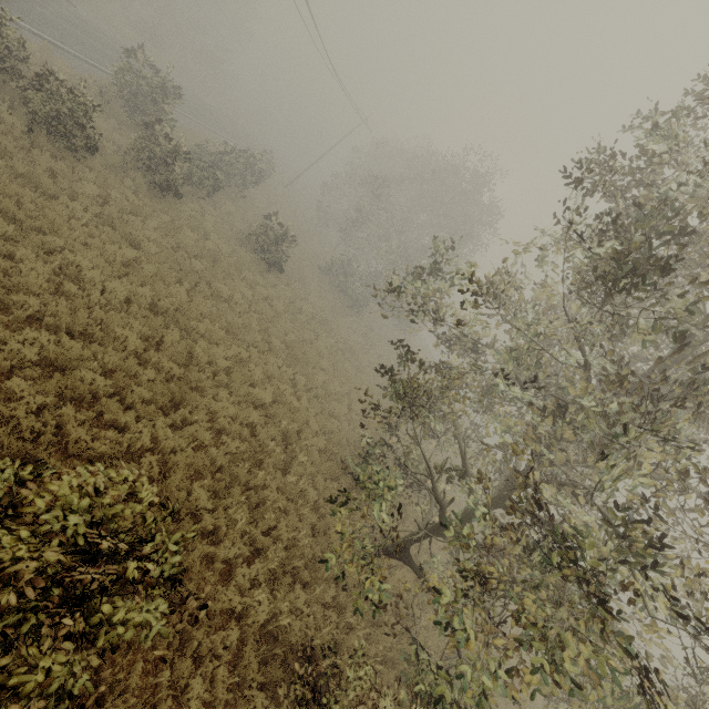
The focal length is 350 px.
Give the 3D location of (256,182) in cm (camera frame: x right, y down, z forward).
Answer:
(-679, -1194, 2456)

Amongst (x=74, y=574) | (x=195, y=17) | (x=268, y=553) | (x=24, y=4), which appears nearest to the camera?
(x=74, y=574)

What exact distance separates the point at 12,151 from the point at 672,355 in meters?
16.0

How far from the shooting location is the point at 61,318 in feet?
26.7

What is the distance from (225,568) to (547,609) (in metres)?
6.29

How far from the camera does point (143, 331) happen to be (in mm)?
9742

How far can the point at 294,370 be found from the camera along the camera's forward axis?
49.6ft

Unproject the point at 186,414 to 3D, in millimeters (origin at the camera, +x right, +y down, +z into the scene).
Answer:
(-4313, 1551, 9109)

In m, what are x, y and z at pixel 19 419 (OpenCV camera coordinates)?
(-5.89, 1.14, 6.23)

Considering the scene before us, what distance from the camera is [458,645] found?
14.2 ft

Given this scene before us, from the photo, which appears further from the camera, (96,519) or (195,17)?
(195,17)

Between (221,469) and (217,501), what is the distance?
1.10m

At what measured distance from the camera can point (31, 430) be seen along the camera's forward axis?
6.46 meters

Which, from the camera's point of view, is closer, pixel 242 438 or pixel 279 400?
pixel 242 438

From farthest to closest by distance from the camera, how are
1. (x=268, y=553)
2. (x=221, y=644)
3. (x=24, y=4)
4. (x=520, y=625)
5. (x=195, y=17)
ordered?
(x=195, y=17)
(x=24, y=4)
(x=268, y=553)
(x=221, y=644)
(x=520, y=625)

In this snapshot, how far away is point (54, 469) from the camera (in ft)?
15.6

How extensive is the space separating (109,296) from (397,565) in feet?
40.3

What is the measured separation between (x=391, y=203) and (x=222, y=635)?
103 feet

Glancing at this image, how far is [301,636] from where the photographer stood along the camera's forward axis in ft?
24.8

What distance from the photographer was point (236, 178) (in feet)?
75.7

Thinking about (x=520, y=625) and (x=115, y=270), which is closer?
(x=520, y=625)

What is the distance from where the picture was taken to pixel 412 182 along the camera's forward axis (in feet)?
89.9
